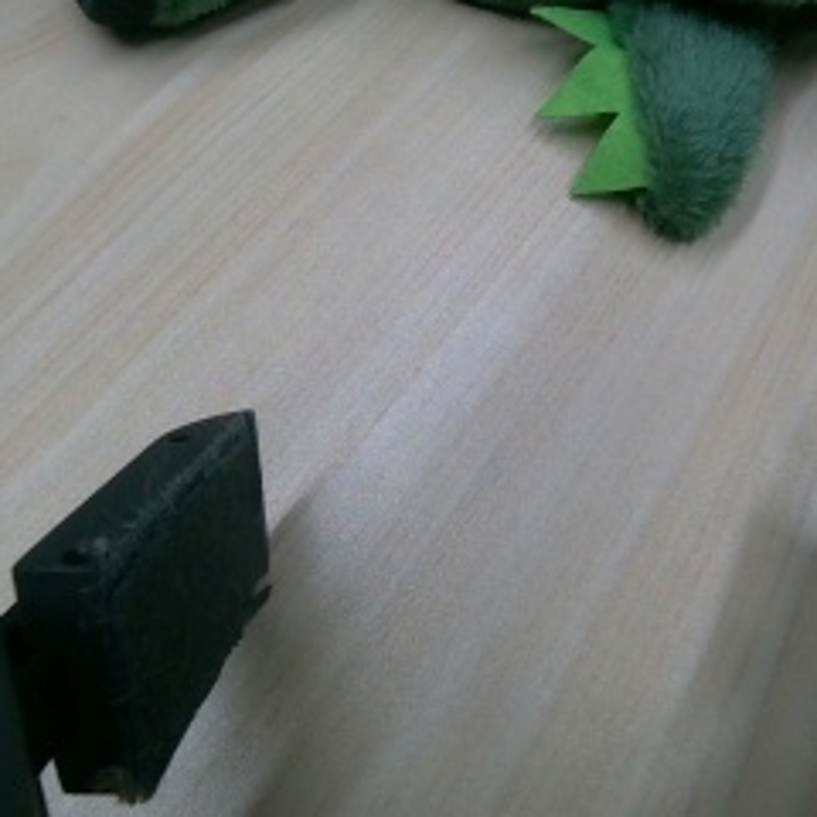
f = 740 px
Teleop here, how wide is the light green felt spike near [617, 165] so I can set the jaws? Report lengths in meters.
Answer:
It's about 0.010m across.
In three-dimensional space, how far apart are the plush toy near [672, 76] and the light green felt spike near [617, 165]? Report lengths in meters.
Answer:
~0.017m
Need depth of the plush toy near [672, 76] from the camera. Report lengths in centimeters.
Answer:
Roughly 12.7cm from the viewpoint.
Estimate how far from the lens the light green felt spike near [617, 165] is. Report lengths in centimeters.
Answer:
The depth is 13.0cm.
